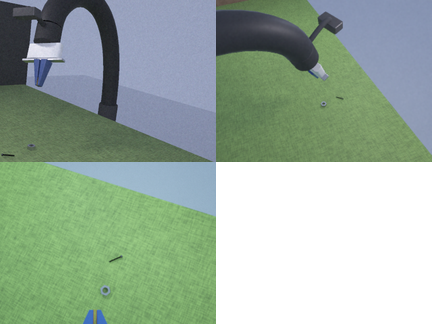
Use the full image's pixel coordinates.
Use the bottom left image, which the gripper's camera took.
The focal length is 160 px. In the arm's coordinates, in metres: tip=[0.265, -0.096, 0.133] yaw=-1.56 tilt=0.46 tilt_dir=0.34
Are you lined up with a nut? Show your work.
Nut: pixel (103, 292)
Going straight down, the gripper lands at: (108, 298)
Offset right in the image ≈ -0.010 m
Offset up in the image ≈ 0.013 m
Image right, in the arm's axes = (cos(yaw), sin(yaw)) = (cos(-1.56), sin(-1.56)) = (0.011, -1.000)
Image up, in the arm's axes = (-sin(yaw), cos(yaw)) = (1.000, 0.011)
Move = offset right * image right + offset up * image up = -0.010 * (0.011, -1.000) + 0.013 * (1.000, 0.011) = (0.013, 0.010) m
Goal = tip + move = (0.265, -0.096) + (0.013, 0.010) = (0.278, -0.086) m
Length of the move = sqrt(0.013^2 + 0.010^2) = 0.016 m
Lined up (within 0.02 m)? 0.016 < 0.02, so yes
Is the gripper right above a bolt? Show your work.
Bolt: pixel (116, 258)
Going straight down, the gripper lands at: (108, 298)
Offset right in the image ≈ 0.019 m
Offset up in the image ≈ 0.086 m
Image right, in the arm's axes = (cos(yaw), sin(yaw)) = (cos(-1.56), sin(-1.56)) = (0.011, -1.000)
Image up, in the arm's axes = (-sin(yaw), cos(yaw)) = (1.000, 0.011)
Move = offset right * image right + offset up * image up = 0.019 * (0.011, -1.000) + 0.086 * (1.000, 0.011) = (0.086, -0.018) m
Goal = tip + move = (0.265, -0.096) + (0.086, -0.018) = (0.351, -0.114) m
Length of the move = sqrt(0.086^2 + (-0.018)^2) = 0.088 m
Lined up (within 0.02 m)? 0.088 >= 0.02, so no
